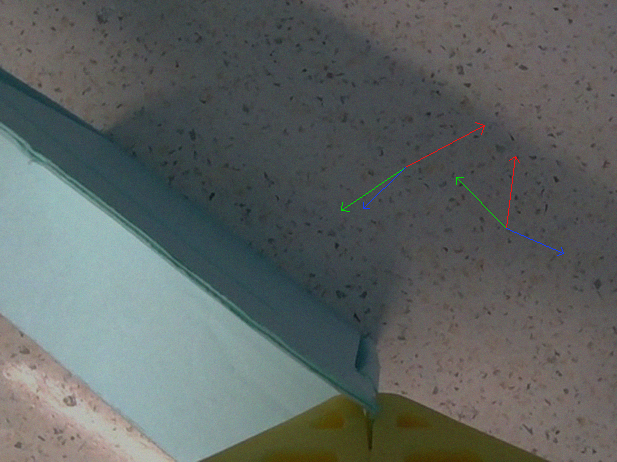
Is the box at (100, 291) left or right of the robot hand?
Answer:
left
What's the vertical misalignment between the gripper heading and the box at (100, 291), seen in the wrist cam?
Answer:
up 0.007 meters
